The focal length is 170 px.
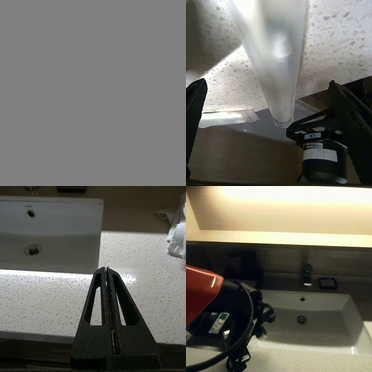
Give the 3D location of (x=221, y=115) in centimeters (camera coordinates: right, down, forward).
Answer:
(-8.7, 3.3, 24.1)

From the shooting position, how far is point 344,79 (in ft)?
0.503

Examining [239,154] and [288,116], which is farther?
[239,154]

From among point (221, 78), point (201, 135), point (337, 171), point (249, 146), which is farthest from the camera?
point (249, 146)

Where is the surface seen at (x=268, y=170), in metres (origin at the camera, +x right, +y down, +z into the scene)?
(-0.105, 0.758, 1.623)

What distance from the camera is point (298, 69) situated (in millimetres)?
134

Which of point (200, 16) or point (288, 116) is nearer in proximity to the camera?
point (200, 16)

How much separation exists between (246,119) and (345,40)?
0.179m

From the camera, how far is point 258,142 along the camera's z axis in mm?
1626

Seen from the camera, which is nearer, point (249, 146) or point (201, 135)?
point (201, 135)

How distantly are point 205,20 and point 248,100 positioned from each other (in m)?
0.120

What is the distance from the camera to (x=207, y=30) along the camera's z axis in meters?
0.101

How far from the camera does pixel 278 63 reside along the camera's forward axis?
0.397ft

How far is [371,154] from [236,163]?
1.503 meters

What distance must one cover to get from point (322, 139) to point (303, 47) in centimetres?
27.1

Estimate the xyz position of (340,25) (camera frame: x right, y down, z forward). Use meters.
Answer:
(0.034, -0.038, 0.100)

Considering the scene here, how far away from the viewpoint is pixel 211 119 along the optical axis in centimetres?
25.0

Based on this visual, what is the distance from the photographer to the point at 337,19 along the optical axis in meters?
0.096

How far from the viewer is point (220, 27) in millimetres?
100

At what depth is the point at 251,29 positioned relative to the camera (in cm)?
10.1

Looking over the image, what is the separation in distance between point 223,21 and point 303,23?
0.153 ft

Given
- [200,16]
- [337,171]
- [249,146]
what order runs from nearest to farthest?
1. [200,16]
2. [337,171]
3. [249,146]

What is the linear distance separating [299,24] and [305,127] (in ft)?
0.939
